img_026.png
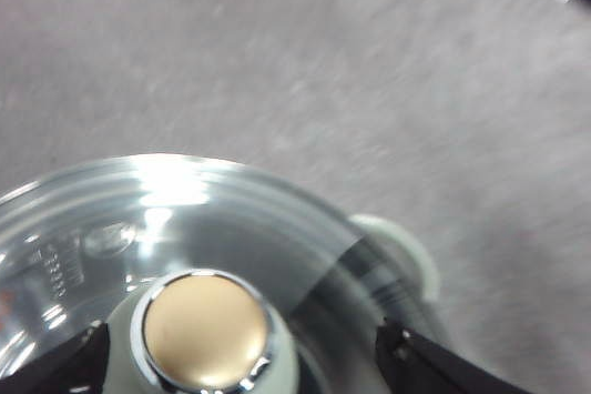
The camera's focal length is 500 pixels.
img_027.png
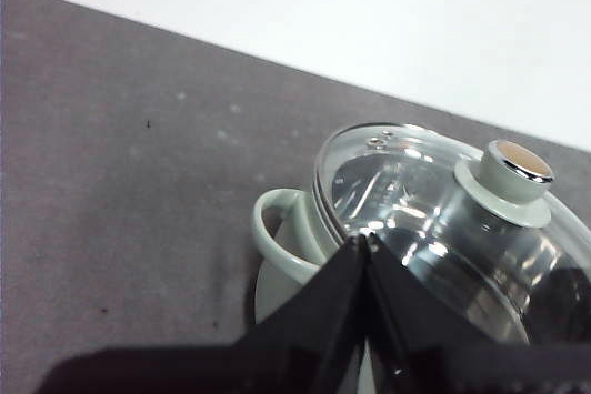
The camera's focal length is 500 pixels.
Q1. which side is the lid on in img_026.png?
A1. left

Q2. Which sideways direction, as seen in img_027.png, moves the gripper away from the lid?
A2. left

